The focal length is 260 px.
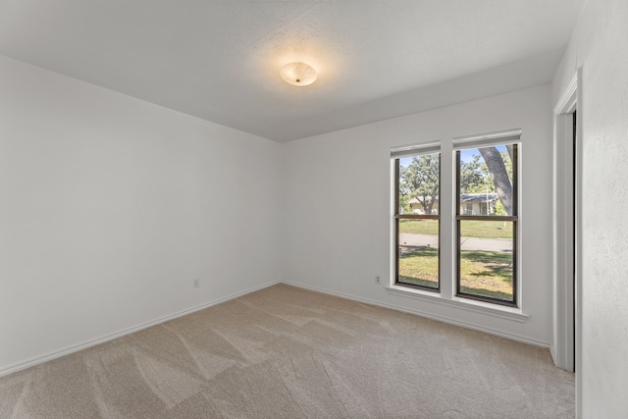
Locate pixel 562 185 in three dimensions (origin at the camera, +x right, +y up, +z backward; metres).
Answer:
(2.07, 0.20, -2.14)

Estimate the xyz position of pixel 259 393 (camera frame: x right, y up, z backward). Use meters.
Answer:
(-0.40, -1.35, -1.88)

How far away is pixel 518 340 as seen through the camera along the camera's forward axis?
102 inches

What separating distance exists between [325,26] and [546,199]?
2579 millimetres

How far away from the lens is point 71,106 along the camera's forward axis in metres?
2.43

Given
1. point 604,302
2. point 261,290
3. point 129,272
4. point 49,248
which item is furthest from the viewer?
point 261,290

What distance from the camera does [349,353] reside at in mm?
2412

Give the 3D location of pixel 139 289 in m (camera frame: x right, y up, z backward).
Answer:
(-1.97, -0.91, -2.90)

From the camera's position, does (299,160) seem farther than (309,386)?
Yes

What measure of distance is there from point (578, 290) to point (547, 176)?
1351mm

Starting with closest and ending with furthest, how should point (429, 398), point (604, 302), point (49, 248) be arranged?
point (604, 302) < point (429, 398) < point (49, 248)

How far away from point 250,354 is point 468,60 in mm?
3161

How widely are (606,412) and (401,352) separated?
1470 mm

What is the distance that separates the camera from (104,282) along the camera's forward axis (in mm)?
2637

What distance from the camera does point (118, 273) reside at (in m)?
2.74

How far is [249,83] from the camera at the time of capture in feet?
8.21

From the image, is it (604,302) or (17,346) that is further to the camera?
(17,346)

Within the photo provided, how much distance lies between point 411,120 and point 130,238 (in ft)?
11.9

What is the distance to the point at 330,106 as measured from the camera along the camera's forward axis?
3041 mm

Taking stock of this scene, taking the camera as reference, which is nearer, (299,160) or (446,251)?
(446,251)

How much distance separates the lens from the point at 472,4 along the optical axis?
1.52m

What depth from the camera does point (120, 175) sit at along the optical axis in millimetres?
2750

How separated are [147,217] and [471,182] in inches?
150
